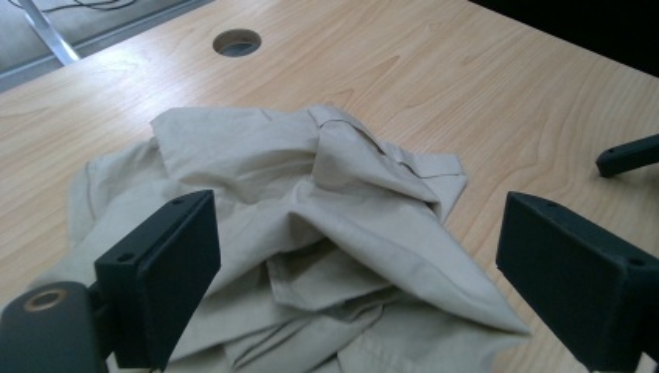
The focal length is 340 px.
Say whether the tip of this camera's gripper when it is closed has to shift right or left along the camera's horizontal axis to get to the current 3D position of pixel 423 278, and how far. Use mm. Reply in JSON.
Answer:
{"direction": "right", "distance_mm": 31}

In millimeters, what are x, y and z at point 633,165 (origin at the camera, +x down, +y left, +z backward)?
(-15, -220, -243)

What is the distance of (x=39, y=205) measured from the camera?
0.23 metres

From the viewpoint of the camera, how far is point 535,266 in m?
0.08

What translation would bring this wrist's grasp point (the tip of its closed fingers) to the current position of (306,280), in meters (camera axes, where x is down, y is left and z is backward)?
(0.038, 0.021, -0.050)

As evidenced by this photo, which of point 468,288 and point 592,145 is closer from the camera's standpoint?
point 468,288

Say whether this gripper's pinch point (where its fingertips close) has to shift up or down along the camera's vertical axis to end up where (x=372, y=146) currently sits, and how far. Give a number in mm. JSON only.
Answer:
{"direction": "up", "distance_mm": 30}

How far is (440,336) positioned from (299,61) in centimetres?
27.0

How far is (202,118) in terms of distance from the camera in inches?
9.75

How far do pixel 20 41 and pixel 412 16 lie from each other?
5.675 ft

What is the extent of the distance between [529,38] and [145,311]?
430mm

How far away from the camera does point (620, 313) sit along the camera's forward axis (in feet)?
0.20

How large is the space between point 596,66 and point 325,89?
0.28m

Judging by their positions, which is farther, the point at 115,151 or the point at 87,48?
the point at 87,48

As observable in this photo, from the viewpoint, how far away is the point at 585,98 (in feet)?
1.01

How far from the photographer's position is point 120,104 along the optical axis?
0.944ft

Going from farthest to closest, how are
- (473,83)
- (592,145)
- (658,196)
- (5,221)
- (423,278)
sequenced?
(473,83) → (592,145) → (658,196) → (5,221) → (423,278)

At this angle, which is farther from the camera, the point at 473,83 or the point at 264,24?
the point at 264,24

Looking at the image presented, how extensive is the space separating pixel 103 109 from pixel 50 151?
52 mm

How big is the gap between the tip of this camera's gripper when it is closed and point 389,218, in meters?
0.08

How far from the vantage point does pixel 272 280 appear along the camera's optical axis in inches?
6.18

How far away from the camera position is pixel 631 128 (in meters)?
0.29

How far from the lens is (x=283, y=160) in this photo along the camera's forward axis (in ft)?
0.66

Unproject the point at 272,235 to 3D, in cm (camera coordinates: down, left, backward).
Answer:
(2.2, 2.6, -15.5)

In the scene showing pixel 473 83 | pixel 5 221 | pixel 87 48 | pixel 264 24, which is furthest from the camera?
pixel 87 48

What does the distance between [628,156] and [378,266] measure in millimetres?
220

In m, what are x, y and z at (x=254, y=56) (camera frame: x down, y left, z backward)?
(-0.127, 0.074, -0.330)
